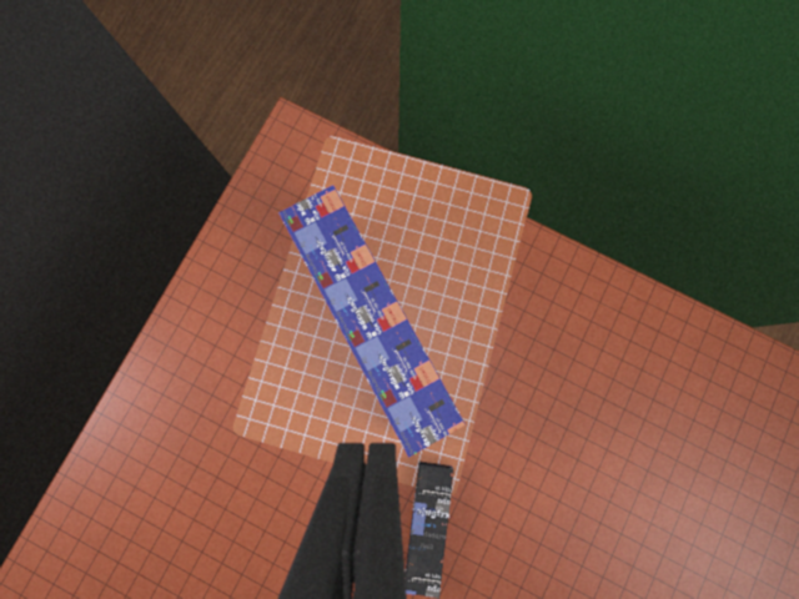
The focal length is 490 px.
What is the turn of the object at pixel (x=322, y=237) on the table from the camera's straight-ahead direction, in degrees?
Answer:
32 degrees
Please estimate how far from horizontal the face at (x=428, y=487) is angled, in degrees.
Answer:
0 degrees
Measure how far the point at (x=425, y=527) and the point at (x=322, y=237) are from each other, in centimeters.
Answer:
29.3 cm
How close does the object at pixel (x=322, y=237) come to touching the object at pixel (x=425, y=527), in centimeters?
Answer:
2.5 cm
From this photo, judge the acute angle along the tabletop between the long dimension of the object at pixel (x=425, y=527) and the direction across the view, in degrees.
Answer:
82 degrees
